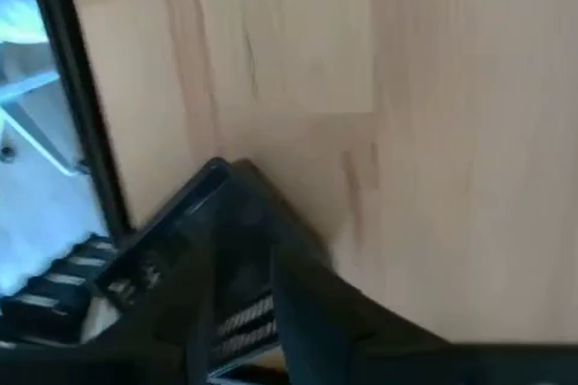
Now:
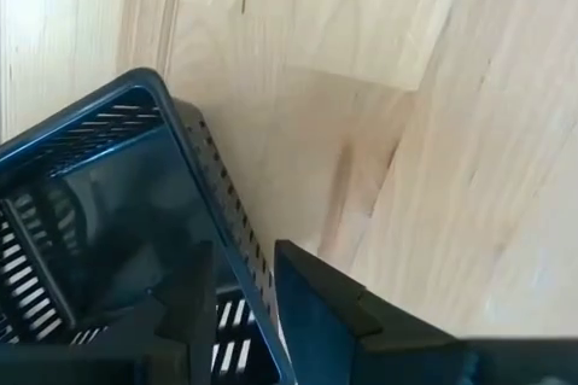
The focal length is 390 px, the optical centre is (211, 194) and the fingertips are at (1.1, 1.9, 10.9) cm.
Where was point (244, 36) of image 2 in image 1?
[263, 110]
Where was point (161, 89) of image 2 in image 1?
[227, 166]
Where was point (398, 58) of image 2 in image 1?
[356, 94]
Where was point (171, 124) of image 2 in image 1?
[239, 185]
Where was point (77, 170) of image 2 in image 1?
[186, 221]
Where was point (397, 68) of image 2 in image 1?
[357, 100]
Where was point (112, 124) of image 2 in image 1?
[203, 190]
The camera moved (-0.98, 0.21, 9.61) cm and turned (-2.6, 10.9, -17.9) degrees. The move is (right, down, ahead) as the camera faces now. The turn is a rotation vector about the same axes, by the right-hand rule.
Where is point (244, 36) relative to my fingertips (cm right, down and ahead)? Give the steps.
Match in image 1: (263, 110)
Lens distortion: small
Corrected for the turn = (263, 110) rotated by (2.6, -10.9, 17.9) degrees = (216, 101)
Disparity in y = 101 − 36 = 65 px
Pixels from centre = 101 − 194 = -93 px
Depth = (focal length × move down − pixels from centre × move ahead) ÷ disparity = (390 × 0.21 − (-93) × 9.61) ÷ 65 = (81.9 − (-893.73)) ÷ 65 = 975.63 ÷ 65 = 15.0 cm
Right of the camera = (x − centre x) × depth ÷ focal length = (244 − 211) × 15.0 ÷ 390 = 1.3 cm
Down from the camera = (y − centre y) × depth ÷ focal length = (36 − 194) × 15.0 ÷ 390 = -6.1 cm
From the fingertips = (right, down, depth) − fingertips = (1.3, -6.1, 15.0) − (1.1, 1.9, 10.9) = (0.2, -8.0, 4.1) cm
Between the fingers? no
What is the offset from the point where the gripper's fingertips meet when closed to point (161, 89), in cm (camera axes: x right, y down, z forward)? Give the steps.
Match in image 1: (227, 166)
Lens distortion: small
Corrected for the turn = (227, 166) rotated by (2.6, -10.9, 17.9) degrees = (164, 143)
Disparity in y = 143 − 89 = 54 px
Pixels from centre = 143 − 194 = -51 px
Depth = (focal length × move down − pixels from centre × move ahead) ÷ disparity = (390 × 0.21 − (-51) × 9.61) ÷ 54 = (81.9 − (-490.11)) ÷ 54 = 572.01 ÷ 54 = 10.6 cm
Right of the camera = (x − centre x) × depth ÷ focal length = (161 − 211) × 10.6 ÷ 390 = -1.4 cm
Down from the camera = (y − centre y) × depth ÷ focal length = (89 − 194) × 10.6 ÷ 390 = -2.9 cm
From the fingertips = (right, down, depth) − fingertips = (-1.4, -2.9, 10.6) − (1.1, 1.9, 10.9) = (-2.5, -4.8, -0.3) cm
Between the fingers? no
